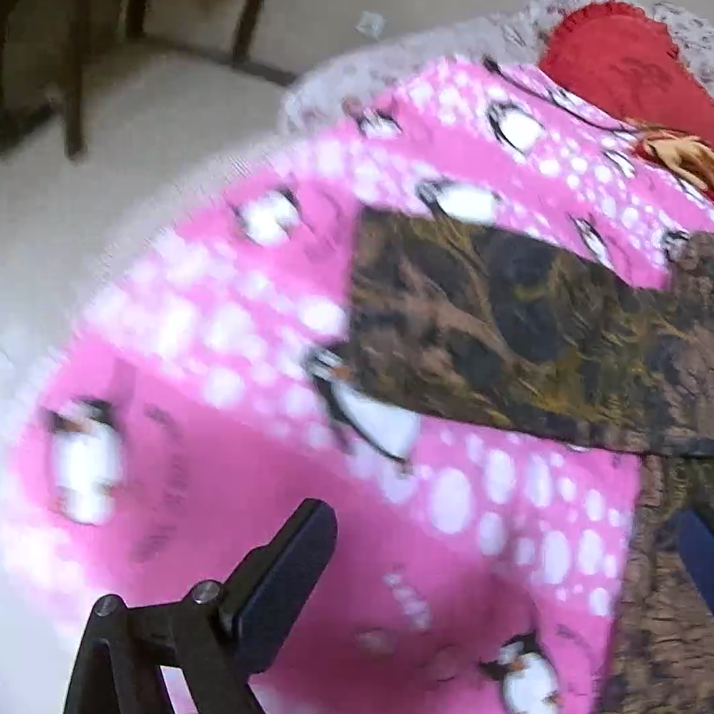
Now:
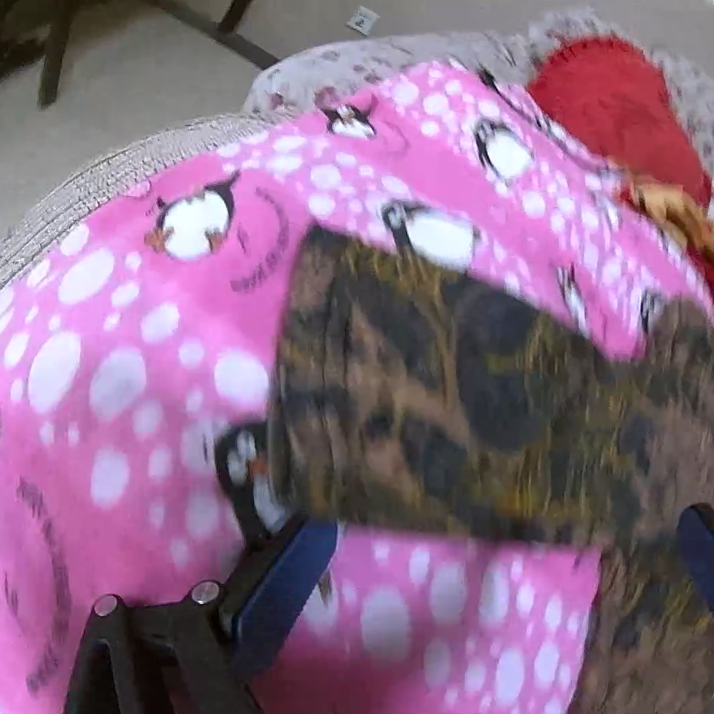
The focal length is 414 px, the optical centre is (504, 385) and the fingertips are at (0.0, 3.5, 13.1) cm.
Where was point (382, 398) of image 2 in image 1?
[430, 320]
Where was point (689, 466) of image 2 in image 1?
out of view
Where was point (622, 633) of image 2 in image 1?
[663, 536]
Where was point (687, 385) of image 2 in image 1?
[713, 312]
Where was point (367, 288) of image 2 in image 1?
[411, 246]
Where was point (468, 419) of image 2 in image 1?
[502, 336]
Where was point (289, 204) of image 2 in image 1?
[341, 194]
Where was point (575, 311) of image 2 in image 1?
[596, 252]
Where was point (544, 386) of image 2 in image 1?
[568, 312]
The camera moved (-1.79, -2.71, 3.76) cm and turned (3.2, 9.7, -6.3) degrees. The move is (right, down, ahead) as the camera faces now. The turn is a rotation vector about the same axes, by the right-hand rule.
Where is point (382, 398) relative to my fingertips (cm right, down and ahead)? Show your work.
Match in image 1: (430, 320)
Lens distortion: small
Without the rotation = (430, 320) rotated by (-3.2, -9.7, 6.3) degrees = (362, 329)
Parallax in y = 329 - 398 = -69 px
Pixels from centre = 329 - 385 = -56 px
Depth = (focal length * move down - pixels from centre * move ahead) / parallax = (414 * (-2.71) - (-56) * 3.76) / (-69) = (-1121.94 - (-210.56)) / (-69) = -911.38 / (-69) = 13.2 cm
Right of the camera = (x - centre x) * depth / focal length = (382 - 504) * 13.2 / 414 = -3.9 cm
Down from the camera = (y - centre y) * depth / focal length = (398 - 385) * 13.2 / 414 = 0.4 cm
From the fingertips = (right, down, depth) - fingertips = (-3.9, 0.4, 13.2) - (0.0, 3.5, 13.1) = (-3.9, -3.1, 0.1) cm
Would closing now pinch that exact spot? no
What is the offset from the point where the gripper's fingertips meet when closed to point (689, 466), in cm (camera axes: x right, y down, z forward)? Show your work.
Match in image 1: out of view, so can't triangulate
Estimated depth ~ 26.2 cm
Right of the camera ~ 12.8 cm
Down from the camera ~ 5.6 cm
From the fingertips = (right, down, depth) - fingertips = (12.8, 5.6, 26.2) - (0.0, 3.5, 13.1) = (12.8, 2.1, 13.1) cm
Would closing now pinch that exact spot? no
